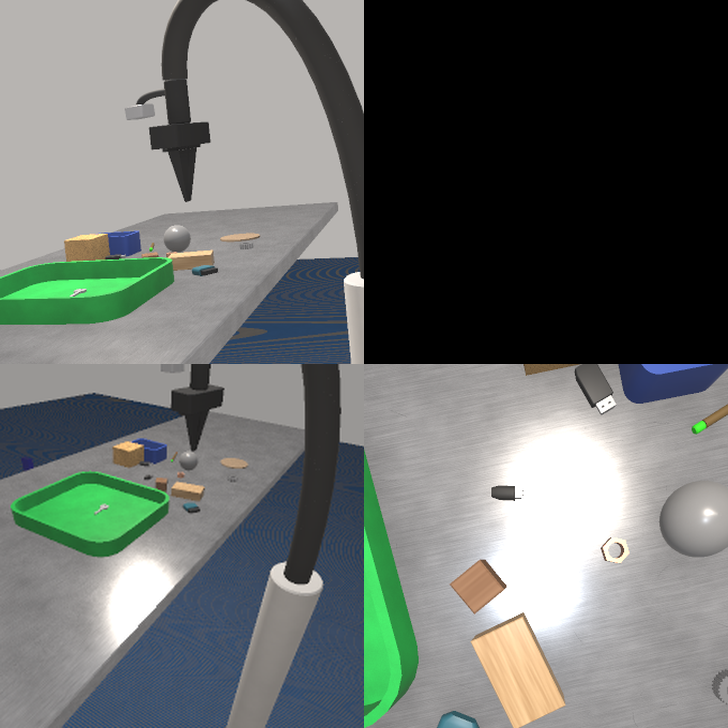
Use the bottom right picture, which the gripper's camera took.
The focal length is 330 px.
**Question:** camera to the spot at x=636, y=584 distance pls
**Answer:** 27.5 cm

**Question:** Give me the depth of the spot at x=460, y=587.
**Answer:** 24.3 cm

**Question:** Tell me how far it is between the ball @ x=700, y=518 and the nut @ x=622, y=547.
**Answer:** 6.5 cm

**Question:** How far from the camera would you say the spot at x=409, y=394 is?
**Answer:** 27.7 cm

